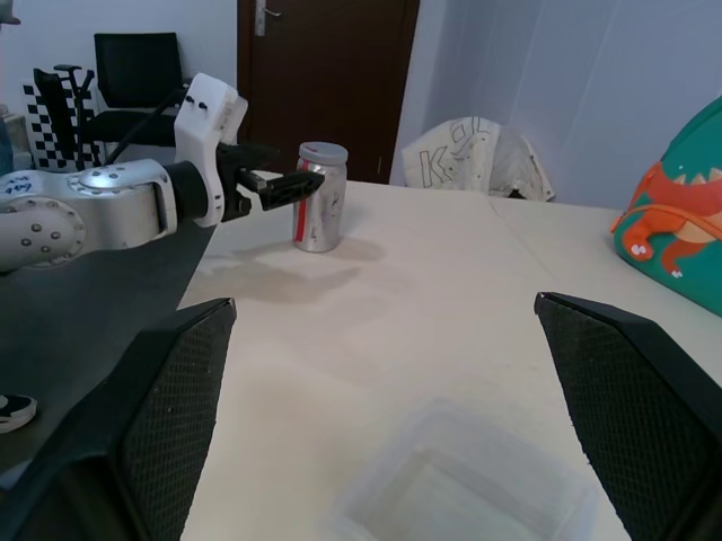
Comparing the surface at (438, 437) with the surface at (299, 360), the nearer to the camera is the surface at (438, 437).
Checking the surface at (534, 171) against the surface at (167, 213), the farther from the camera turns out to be the surface at (534, 171).
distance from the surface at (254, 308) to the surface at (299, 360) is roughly 7.6 centimeters
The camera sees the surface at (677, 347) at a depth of 7.1 centimeters.
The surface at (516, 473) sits 28.2 centimeters from the camera.
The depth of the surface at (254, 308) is 39.2 centimeters.
